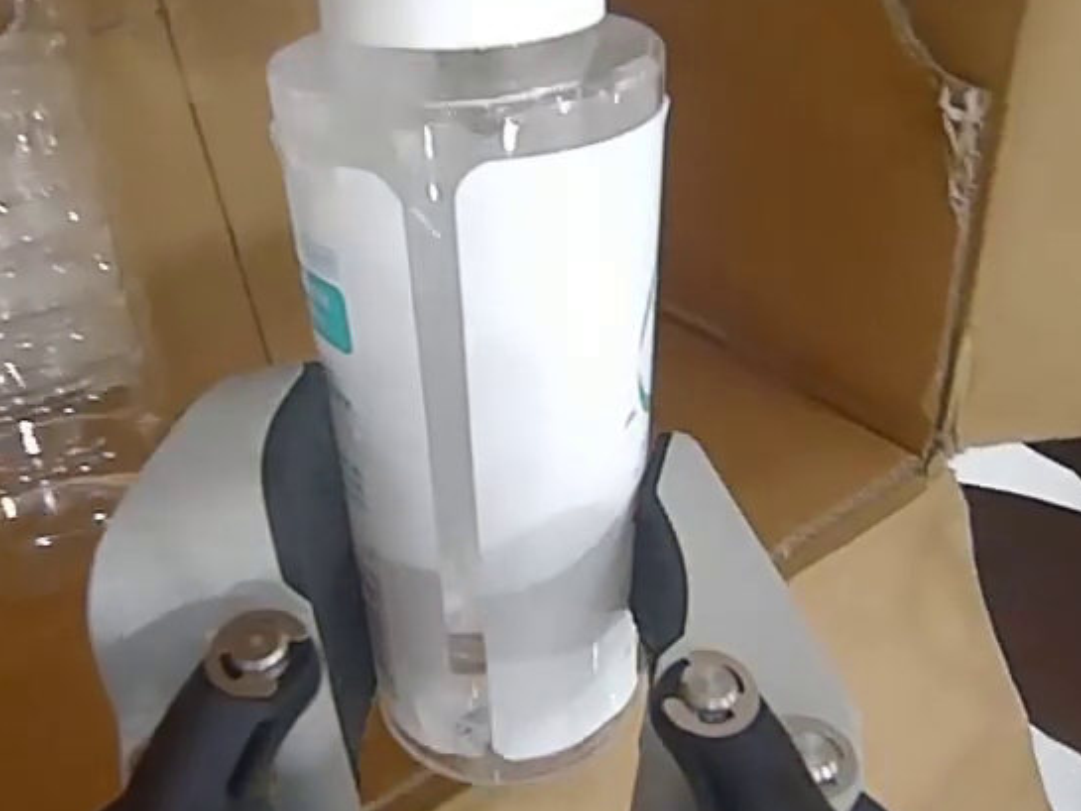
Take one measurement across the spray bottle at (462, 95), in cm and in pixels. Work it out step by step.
Real size: about 3.9 cm
Opposite edges: (270, 95), (669, 95)
Size in pixels = 669 - 270 = 399 px
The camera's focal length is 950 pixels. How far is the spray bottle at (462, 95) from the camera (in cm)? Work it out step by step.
Depth = focal length * real size / size in pixels = 950 * 3.9 / 399 = 9.3 cm
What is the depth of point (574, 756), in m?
0.136
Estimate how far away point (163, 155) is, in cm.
25.2
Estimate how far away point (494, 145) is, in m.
0.085
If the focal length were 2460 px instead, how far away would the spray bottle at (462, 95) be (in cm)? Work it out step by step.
Depth = focal length * real size / size in pixels = 2460 * 3.9 / 399 = 24.0 cm
